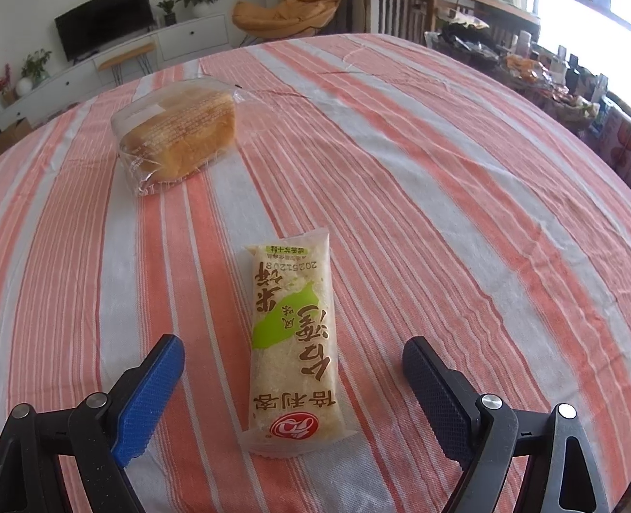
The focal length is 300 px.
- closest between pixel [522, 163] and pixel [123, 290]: pixel [123, 290]
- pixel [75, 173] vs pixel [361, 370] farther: pixel [75, 173]
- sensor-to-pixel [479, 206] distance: 173 mm
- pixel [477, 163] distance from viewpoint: 201 mm
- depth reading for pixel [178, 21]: 1784 mm
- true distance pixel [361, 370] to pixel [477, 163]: 182 mm
